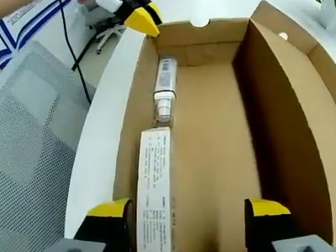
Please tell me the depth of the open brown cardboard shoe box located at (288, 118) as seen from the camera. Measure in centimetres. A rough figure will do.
About 14cm from the camera.
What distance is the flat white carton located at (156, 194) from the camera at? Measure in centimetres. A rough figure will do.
Its depth is about 13cm.
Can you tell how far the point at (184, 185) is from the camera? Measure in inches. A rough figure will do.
Looks like 8in.
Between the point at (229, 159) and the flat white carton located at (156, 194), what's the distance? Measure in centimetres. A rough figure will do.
About 10cm apart.
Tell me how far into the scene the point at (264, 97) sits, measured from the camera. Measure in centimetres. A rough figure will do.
It's 19cm away.
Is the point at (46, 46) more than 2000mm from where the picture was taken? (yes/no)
No.
